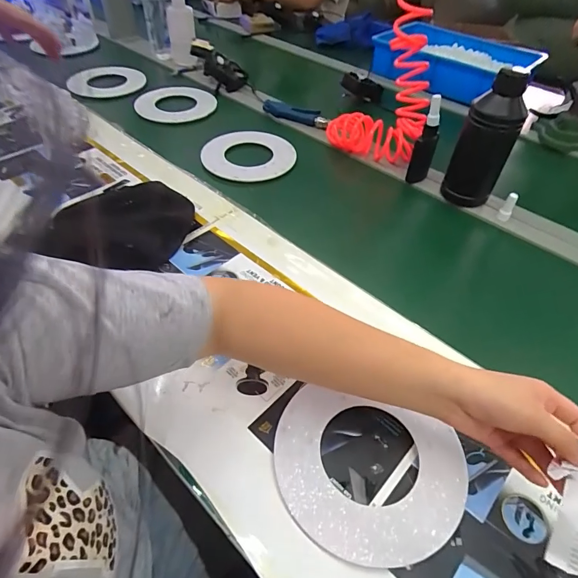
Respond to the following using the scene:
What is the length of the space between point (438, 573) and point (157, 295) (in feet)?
1.13

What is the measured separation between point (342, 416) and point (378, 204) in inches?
18.72

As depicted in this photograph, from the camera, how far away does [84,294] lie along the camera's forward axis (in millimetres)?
277

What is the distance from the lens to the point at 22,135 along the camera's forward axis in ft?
2.90

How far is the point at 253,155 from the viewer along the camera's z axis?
2.793 feet

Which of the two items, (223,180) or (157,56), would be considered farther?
(157,56)

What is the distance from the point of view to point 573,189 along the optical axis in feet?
3.39

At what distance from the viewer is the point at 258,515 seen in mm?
379

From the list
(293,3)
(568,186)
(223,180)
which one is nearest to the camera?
(223,180)

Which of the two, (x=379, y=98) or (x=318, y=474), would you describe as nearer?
(x=318, y=474)

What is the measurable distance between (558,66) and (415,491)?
4.149 feet

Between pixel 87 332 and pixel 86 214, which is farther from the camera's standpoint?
pixel 86 214

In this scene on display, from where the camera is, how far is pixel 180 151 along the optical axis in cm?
88.0

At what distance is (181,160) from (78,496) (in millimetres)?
715

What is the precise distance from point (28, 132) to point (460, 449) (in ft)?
3.44

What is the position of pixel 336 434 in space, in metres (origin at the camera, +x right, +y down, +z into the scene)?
(0.052, 0.159, 0.432)

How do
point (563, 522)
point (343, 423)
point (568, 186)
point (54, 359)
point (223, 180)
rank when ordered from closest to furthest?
point (54, 359)
point (563, 522)
point (343, 423)
point (223, 180)
point (568, 186)

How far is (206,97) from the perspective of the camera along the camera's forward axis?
1049 millimetres

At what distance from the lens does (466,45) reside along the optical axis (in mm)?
1151

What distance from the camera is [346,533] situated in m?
0.36

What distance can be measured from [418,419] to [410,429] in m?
0.01

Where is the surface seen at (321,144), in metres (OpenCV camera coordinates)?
(0.073, -0.327, 0.891)

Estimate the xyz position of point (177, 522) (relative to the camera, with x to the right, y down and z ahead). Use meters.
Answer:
(-0.138, 0.289, 0.486)
